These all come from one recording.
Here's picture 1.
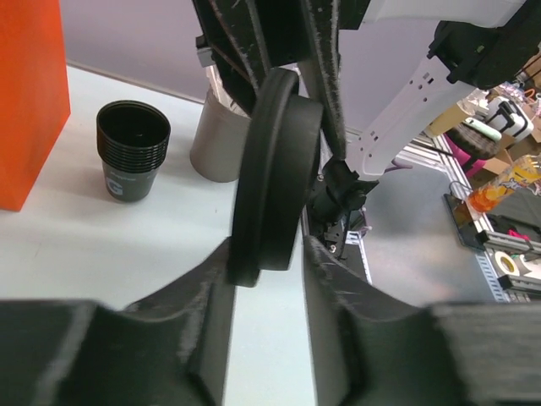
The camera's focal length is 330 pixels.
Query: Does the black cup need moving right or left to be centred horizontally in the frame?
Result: right
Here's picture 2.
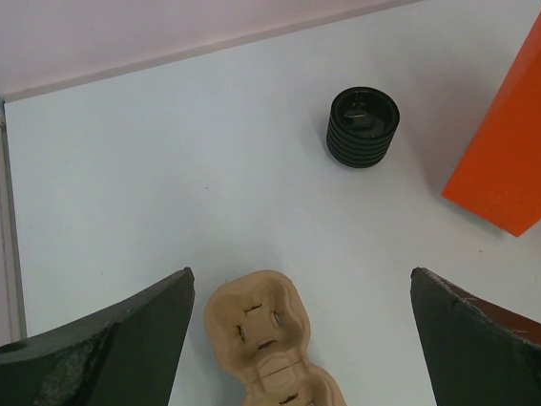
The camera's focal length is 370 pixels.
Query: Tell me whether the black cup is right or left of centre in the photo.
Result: right
